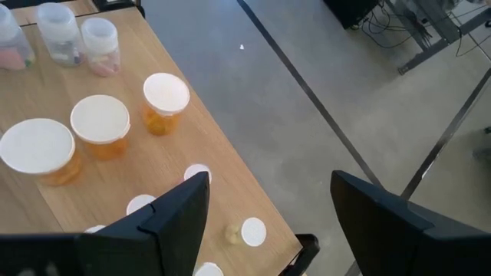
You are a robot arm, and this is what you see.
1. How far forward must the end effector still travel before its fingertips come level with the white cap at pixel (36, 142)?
roughly 8.2 centimeters
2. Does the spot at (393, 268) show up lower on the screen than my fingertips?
yes
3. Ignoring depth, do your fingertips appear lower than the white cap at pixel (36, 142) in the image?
yes
